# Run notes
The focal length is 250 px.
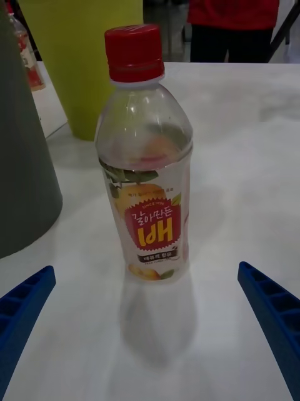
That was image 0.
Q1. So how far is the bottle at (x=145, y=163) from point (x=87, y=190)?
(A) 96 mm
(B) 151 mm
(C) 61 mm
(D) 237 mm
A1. D

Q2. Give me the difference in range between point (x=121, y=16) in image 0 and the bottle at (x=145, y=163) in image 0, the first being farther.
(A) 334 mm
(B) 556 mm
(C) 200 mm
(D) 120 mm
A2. C

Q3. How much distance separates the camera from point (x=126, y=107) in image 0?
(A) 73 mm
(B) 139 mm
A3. B

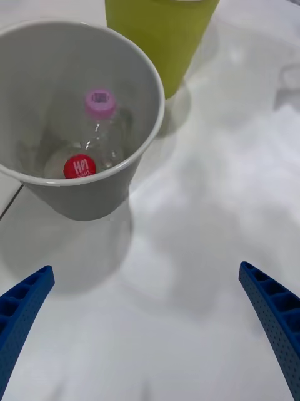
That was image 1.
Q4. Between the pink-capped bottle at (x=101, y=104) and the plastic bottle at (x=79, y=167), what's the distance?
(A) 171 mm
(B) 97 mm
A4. B

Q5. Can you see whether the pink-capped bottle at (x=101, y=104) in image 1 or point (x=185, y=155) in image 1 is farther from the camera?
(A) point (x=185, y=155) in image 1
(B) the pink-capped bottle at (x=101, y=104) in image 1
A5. A

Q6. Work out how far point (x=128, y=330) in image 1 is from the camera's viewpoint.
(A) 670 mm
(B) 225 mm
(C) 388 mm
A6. C

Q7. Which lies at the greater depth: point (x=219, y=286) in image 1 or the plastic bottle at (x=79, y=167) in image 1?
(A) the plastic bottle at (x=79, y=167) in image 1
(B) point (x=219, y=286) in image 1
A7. B

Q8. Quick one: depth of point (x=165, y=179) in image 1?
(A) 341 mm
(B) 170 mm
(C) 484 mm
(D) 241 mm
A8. C

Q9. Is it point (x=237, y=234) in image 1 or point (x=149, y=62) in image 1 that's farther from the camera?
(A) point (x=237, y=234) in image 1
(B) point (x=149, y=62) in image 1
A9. A

